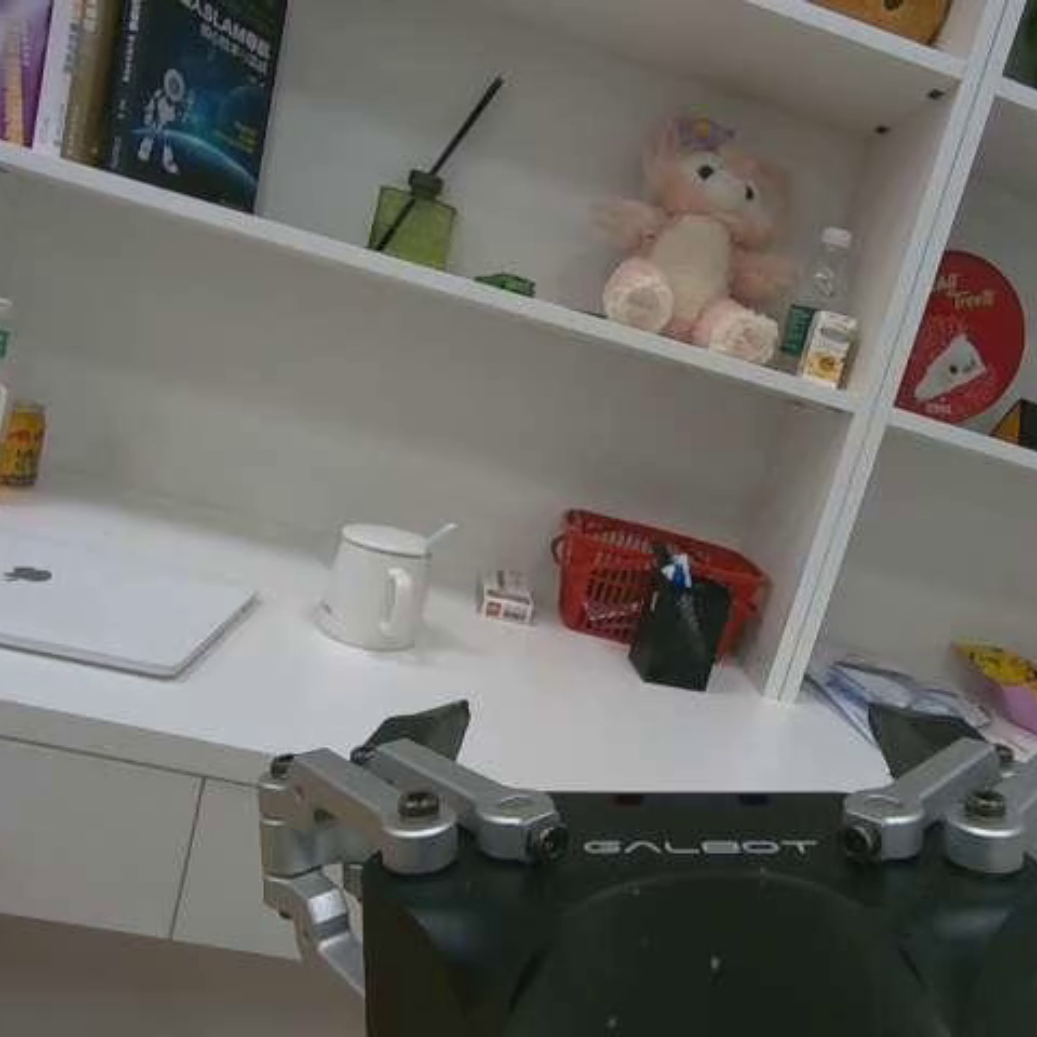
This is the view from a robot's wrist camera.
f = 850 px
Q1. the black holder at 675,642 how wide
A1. 87 millimeters

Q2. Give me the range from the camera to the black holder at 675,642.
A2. 884 millimeters

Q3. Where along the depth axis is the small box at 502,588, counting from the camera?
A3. 999 millimeters

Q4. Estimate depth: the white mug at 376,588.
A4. 747 millimeters

